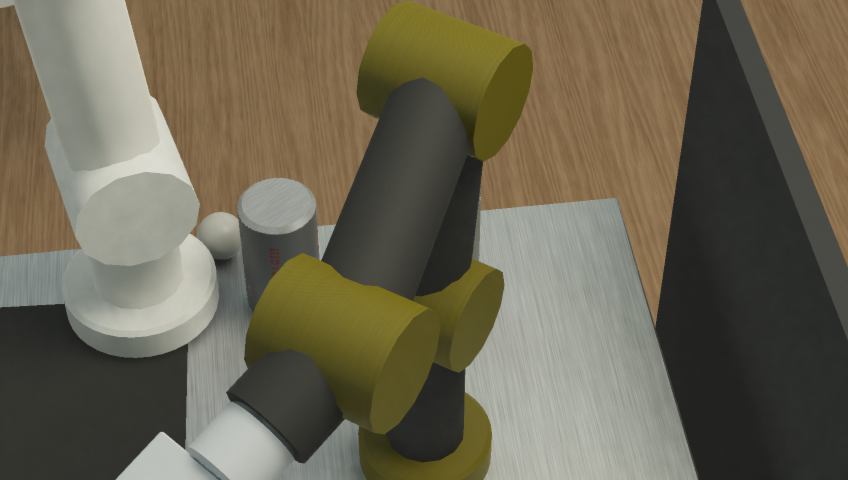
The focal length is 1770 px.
Along the camera's viewing axis, the can at 274,230 is 1.46 metres out.
Measured from the camera, the ball at 220,235 is 1.57 metres away.
The point at 267,200 has a depth from the camera of 1.48 metres.
The distance between the lens and the point at 420,373 is 1.08 metres.
